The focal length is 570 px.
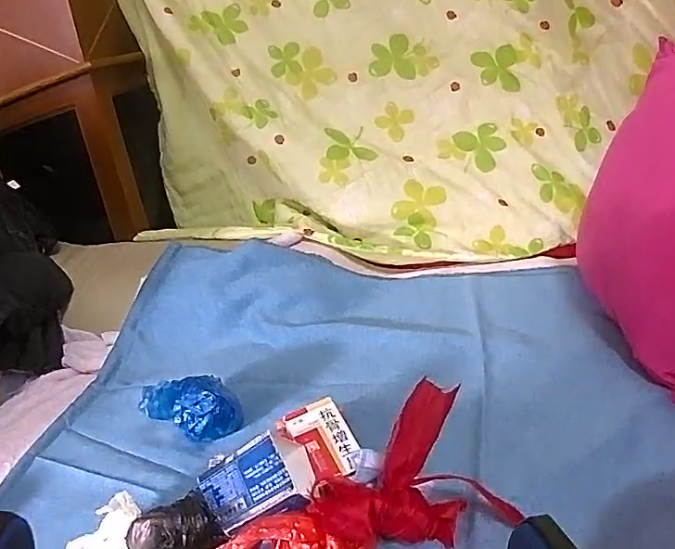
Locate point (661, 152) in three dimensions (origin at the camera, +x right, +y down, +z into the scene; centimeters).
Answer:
(37.5, -15.0, 57.1)

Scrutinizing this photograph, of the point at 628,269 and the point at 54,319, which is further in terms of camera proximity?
the point at 54,319

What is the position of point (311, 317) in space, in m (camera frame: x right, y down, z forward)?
(-0.037, 0.061, 0.802)

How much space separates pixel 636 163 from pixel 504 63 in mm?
471

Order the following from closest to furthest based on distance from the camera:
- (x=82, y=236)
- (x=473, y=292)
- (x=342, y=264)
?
(x=473, y=292) < (x=342, y=264) < (x=82, y=236)

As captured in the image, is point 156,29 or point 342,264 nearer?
point 342,264

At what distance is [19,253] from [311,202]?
0.532 m

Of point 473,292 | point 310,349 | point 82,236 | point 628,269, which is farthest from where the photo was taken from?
point 82,236

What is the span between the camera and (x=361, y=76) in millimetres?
1078

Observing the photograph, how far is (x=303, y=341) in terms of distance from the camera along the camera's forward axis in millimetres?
752

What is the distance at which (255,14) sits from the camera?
1083 millimetres

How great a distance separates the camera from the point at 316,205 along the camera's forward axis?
1047 mm

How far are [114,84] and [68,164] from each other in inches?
7.94

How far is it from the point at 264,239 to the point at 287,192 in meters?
0.213

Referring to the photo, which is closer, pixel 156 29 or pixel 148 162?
pixel 156 29

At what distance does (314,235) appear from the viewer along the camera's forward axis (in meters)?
0.945

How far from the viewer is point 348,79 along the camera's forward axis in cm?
108.3

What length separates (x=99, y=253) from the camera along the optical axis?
1.067 m

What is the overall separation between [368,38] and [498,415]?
800mm

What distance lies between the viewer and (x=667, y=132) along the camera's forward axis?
0.571 m

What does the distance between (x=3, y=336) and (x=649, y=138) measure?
920 millimetres

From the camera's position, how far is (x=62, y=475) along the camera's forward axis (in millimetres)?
559

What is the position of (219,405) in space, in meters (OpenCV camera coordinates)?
(-0.121, 0.134, 0.565)
